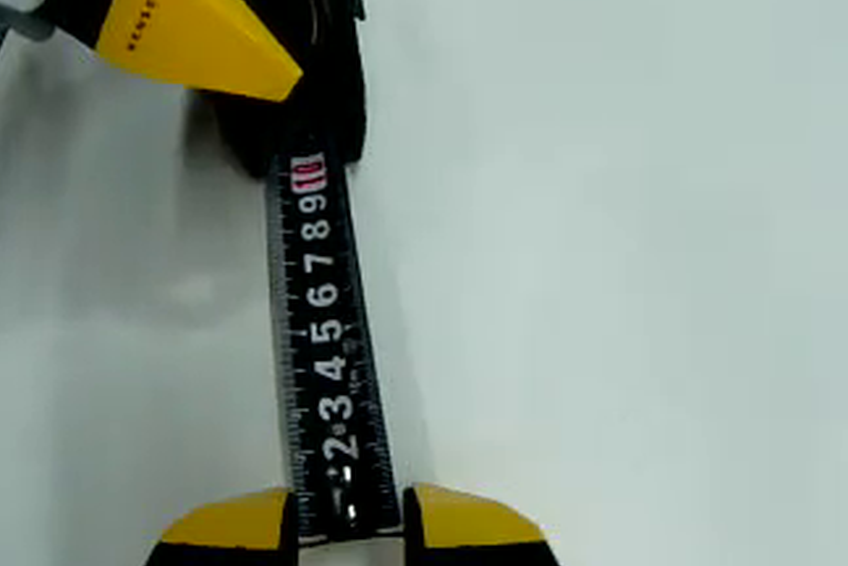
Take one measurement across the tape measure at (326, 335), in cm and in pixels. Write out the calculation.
Actual span ~ 2.2 cm
Endpoints: (279, 342), (367, 330)
Span in the image = sqrt((367 - 279)**2 + (342 - 330)**2) = 89 px
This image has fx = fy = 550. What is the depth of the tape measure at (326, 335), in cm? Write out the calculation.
Depth = focal length * actual span / span in the image = 550 * 2.2 / 89 = 13.6 cm
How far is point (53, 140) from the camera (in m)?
0.21
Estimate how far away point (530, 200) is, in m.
0.17
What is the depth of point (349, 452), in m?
0.12
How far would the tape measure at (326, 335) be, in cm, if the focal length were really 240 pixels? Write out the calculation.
Depth = focal length * actual span / span in the image = 240 * 2.2 / 89 = 5.9 cm
